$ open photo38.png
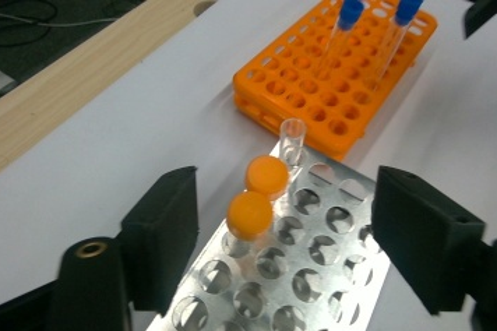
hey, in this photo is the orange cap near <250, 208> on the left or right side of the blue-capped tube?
left
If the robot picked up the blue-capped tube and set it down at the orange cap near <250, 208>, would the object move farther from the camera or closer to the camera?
closer
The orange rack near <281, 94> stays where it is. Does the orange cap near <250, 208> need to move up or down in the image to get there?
up
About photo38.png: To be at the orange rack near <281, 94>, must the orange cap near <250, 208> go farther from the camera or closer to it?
farther
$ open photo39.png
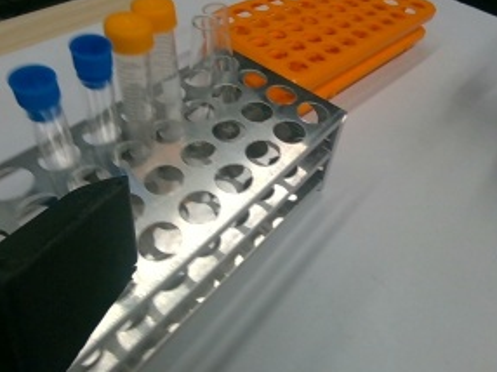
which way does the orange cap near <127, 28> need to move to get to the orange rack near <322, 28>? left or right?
right
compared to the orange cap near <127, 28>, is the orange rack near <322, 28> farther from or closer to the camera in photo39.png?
farther
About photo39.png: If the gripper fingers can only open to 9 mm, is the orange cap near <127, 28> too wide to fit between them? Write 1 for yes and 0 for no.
1
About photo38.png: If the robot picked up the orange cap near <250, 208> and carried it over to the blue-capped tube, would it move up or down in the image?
up
